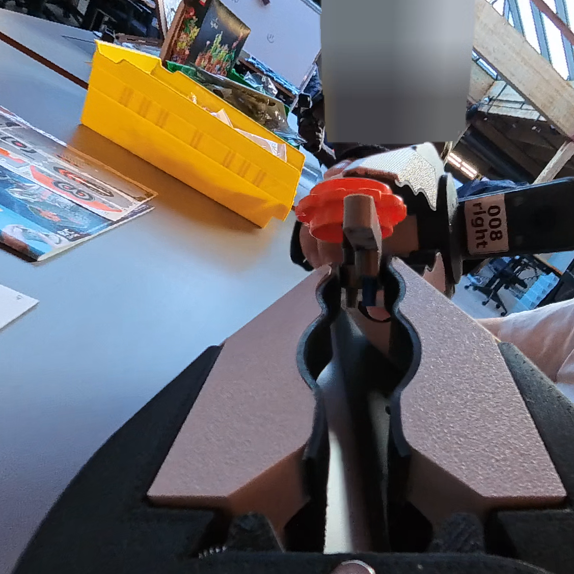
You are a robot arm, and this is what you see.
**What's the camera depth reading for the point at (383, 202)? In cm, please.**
Approx. 13.5 centimetres

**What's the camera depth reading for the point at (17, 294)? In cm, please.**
Approx. 28.5 centimetres

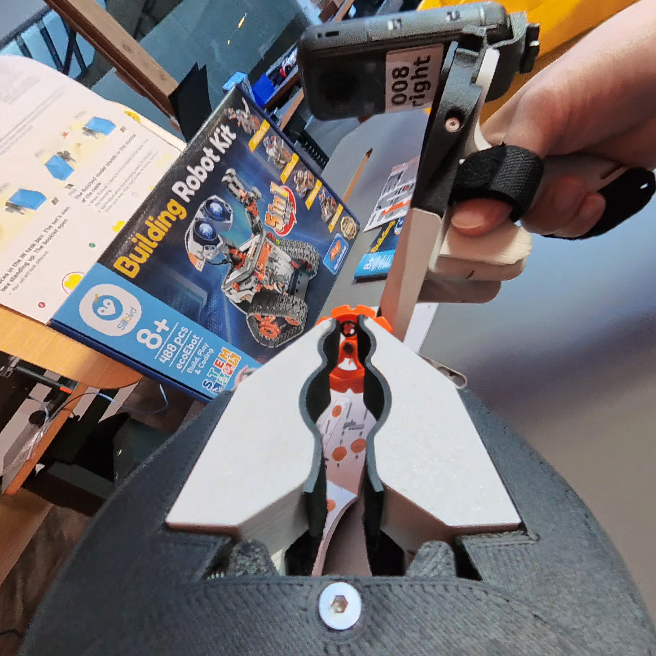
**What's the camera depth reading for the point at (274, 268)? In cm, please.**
Approx. 43.8 centimetres

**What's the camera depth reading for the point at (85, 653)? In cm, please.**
Approx. 4.6 centimetres

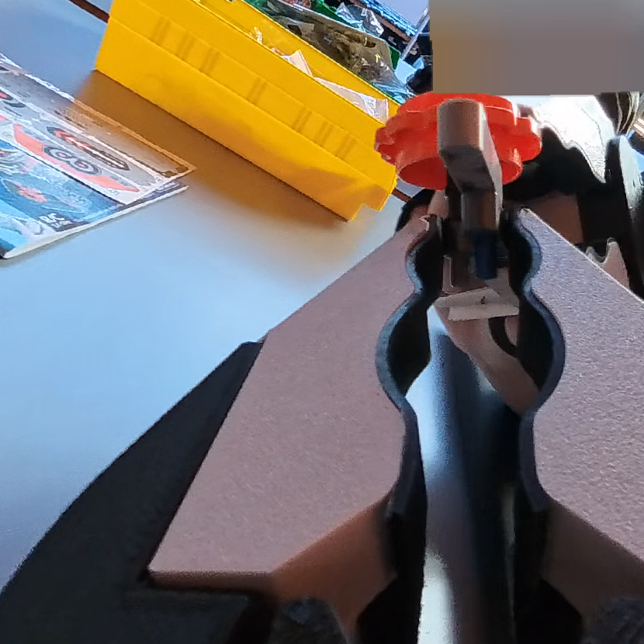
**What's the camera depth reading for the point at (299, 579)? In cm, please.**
Approx. 6.9 centimetres

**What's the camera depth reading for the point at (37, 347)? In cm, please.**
Approx. 29.7 centimetres

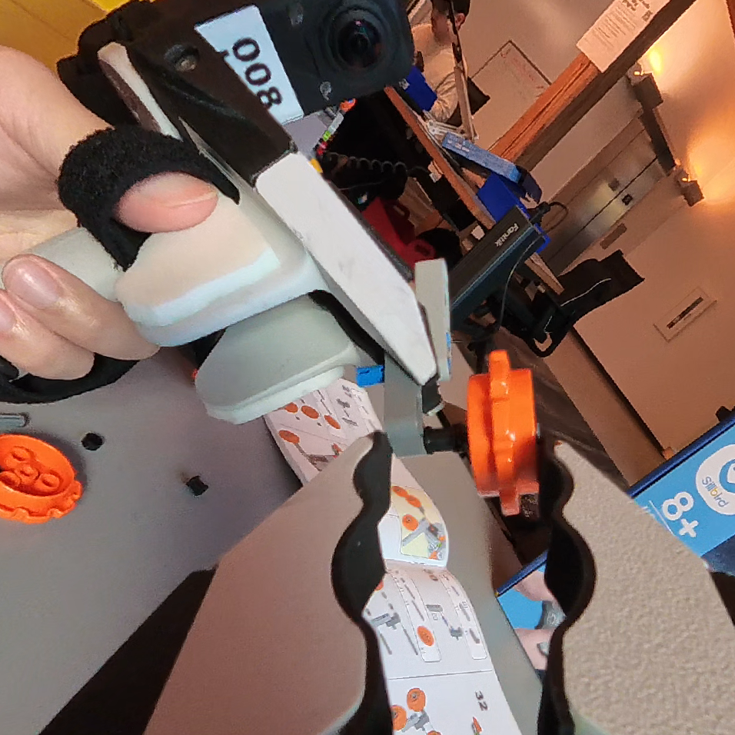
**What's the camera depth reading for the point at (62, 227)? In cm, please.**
Approx. 22.8 centimetres

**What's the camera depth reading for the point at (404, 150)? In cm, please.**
Approx. 268.4 centimetres

